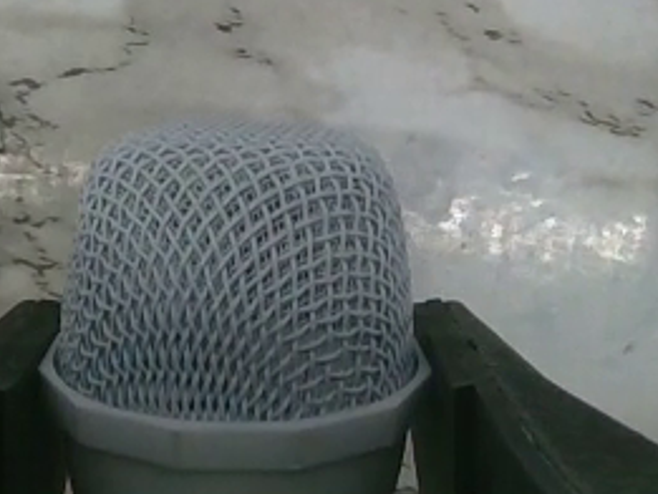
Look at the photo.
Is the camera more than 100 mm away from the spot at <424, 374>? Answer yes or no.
yes
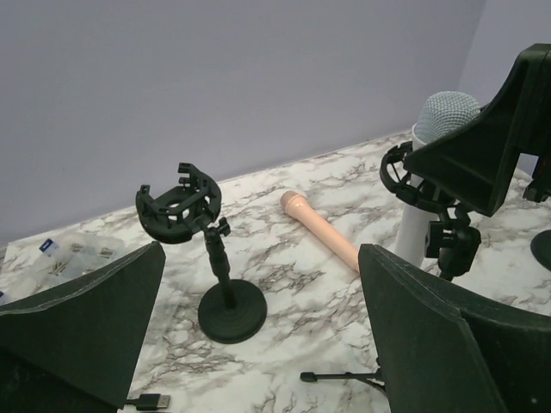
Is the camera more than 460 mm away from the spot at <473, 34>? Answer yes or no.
yes
